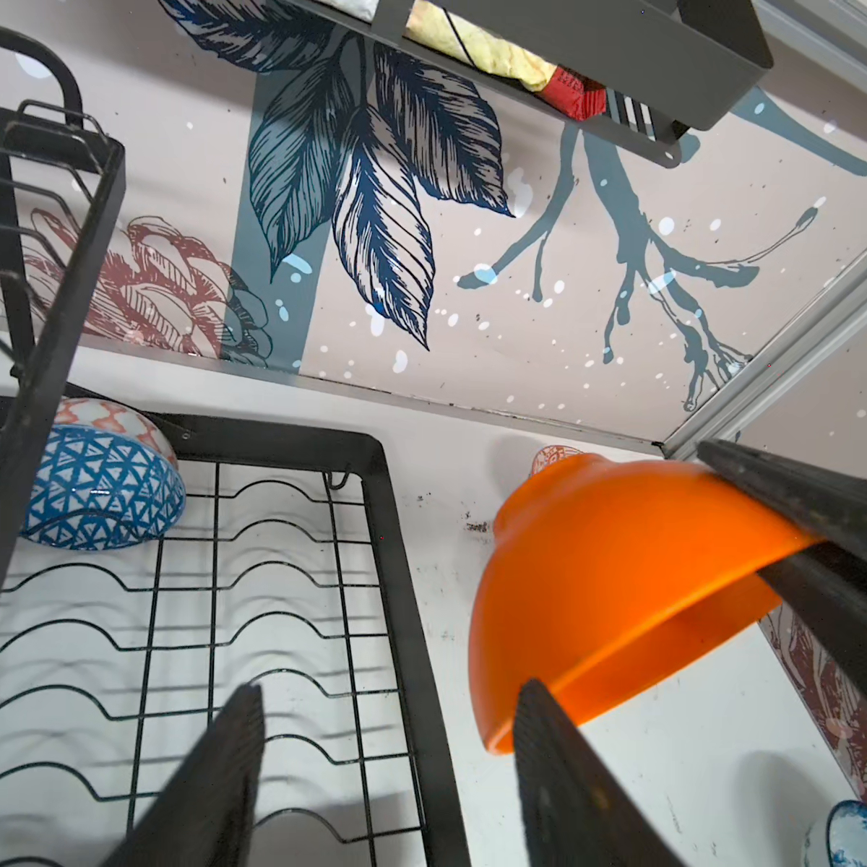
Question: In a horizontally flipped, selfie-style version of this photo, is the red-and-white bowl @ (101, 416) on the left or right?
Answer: right

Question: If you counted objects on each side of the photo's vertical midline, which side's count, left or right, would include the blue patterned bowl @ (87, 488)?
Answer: left

